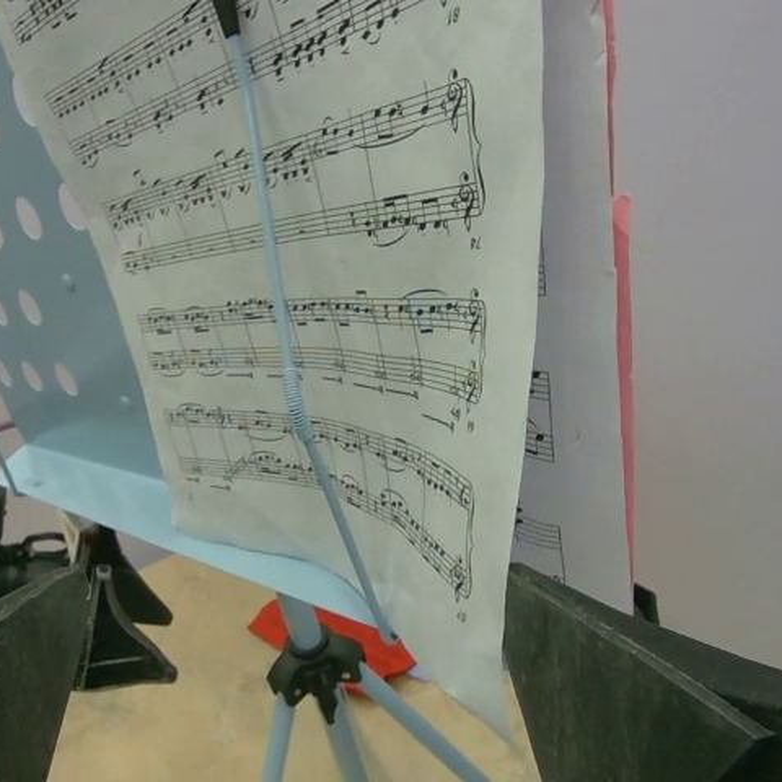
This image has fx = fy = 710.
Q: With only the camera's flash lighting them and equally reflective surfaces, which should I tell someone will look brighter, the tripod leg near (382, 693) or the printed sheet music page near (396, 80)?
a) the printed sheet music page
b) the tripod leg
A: a) the printed sheet music page
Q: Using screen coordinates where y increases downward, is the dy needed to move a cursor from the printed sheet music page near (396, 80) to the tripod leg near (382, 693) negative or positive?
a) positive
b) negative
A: a) positive
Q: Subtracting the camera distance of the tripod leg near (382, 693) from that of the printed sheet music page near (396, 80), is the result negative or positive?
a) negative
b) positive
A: a) negative
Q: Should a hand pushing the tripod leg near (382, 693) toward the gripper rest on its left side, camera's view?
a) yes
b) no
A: b) no
